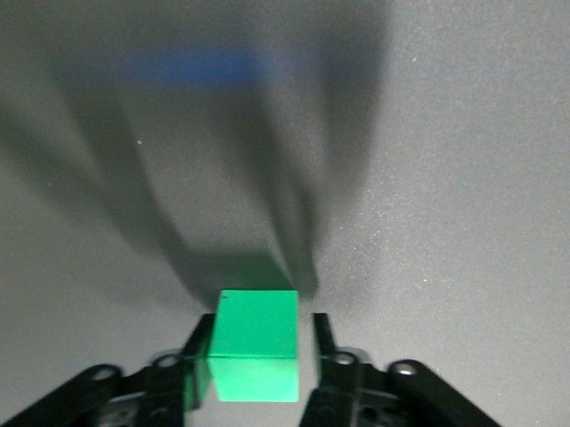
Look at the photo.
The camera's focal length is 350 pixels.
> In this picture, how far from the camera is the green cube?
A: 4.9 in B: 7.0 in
A
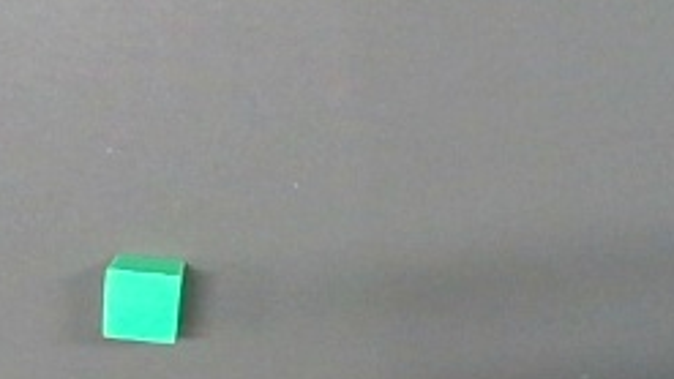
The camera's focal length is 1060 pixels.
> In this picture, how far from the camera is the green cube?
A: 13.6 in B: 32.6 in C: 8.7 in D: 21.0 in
D
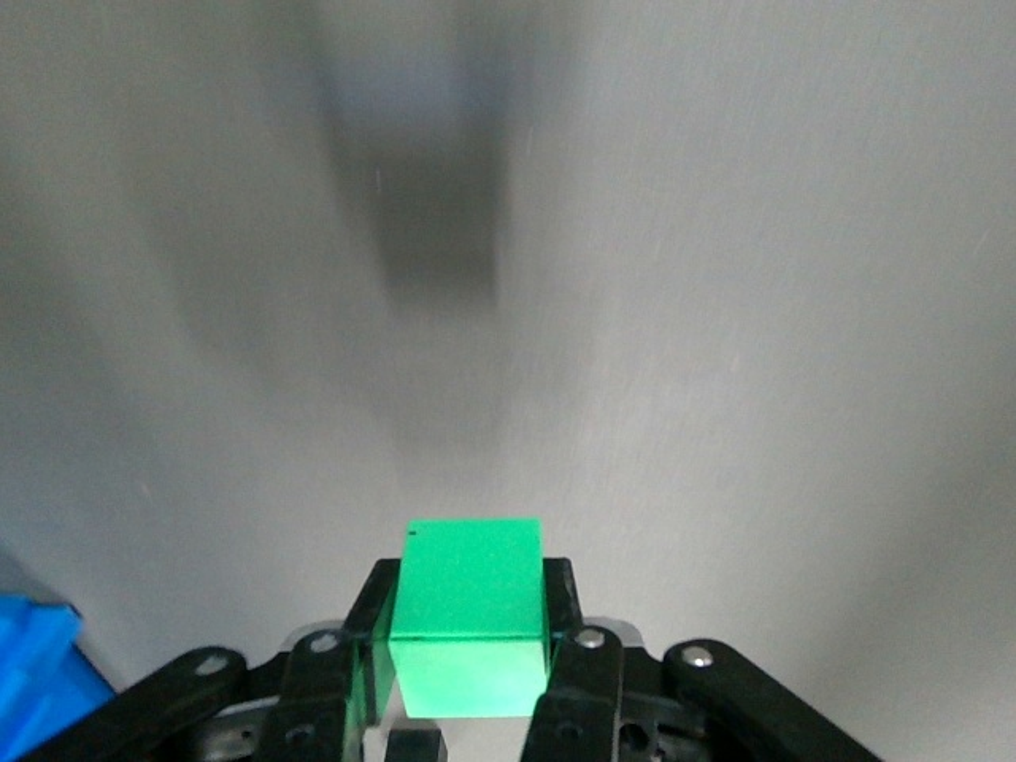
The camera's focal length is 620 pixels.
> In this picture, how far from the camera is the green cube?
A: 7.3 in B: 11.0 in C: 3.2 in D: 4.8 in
D
